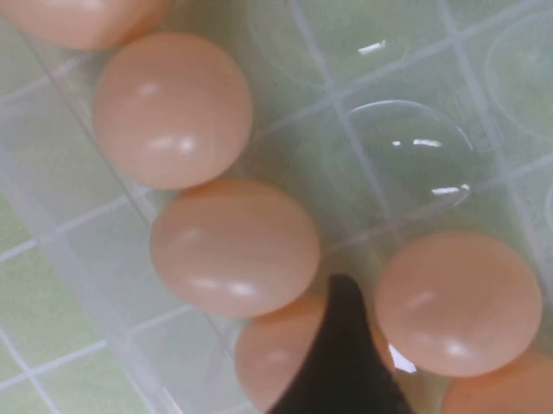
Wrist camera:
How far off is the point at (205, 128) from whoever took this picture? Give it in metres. Its depth is about 0.14 metres.
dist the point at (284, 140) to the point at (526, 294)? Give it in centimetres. Close to 9 centimetres.
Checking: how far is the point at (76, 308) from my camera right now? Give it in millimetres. It's about 213 millimetres away.
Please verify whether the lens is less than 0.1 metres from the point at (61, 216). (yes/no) no
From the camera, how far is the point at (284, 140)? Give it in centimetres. Approximately 18 centimetres.
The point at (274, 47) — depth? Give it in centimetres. The depth is 17 centimetres.
